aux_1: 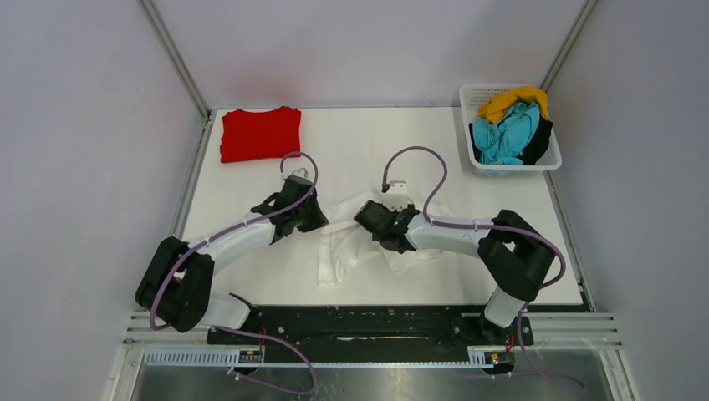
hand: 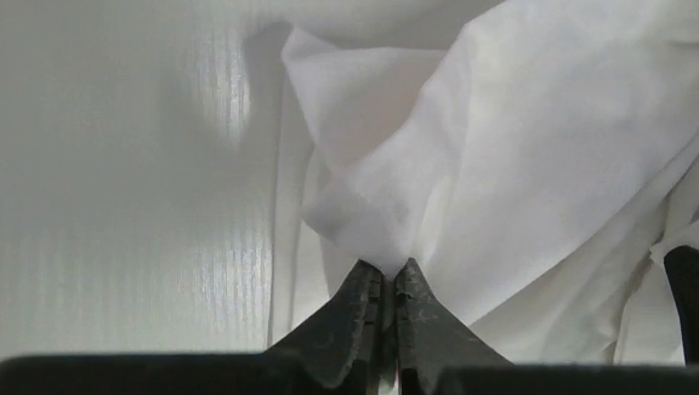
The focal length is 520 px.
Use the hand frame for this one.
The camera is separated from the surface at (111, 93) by 15.6 cm.
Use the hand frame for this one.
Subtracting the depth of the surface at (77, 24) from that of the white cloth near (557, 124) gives 5.3 cm.
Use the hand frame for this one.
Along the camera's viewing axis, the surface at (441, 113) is 17.5 cm out.
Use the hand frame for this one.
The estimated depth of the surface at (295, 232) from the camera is 18.8 cm.
